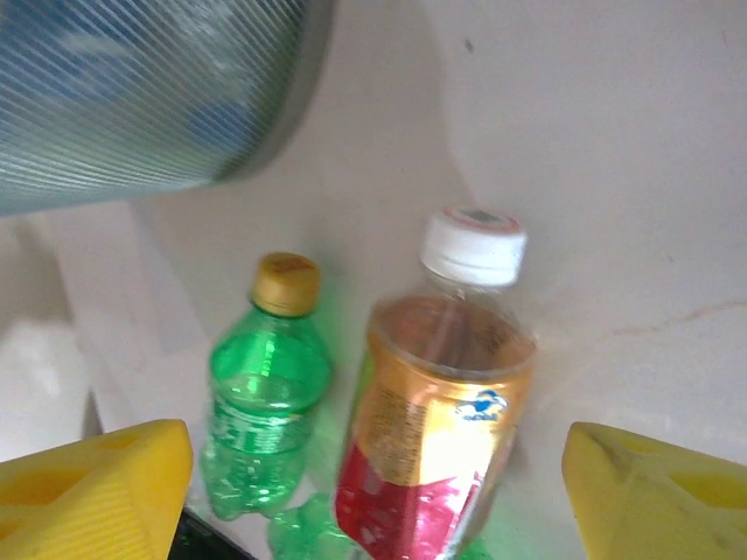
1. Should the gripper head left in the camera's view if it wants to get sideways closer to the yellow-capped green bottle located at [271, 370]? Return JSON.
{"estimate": "yes"}
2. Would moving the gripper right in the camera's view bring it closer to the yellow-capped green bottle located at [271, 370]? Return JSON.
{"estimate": "no"}
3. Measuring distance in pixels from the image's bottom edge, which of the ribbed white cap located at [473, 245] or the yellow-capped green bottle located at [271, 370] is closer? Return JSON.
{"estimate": "the yellow-capped green bottle"}
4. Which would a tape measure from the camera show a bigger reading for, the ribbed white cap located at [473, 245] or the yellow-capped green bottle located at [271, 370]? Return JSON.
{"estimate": "the yellow-capped green bottle"}
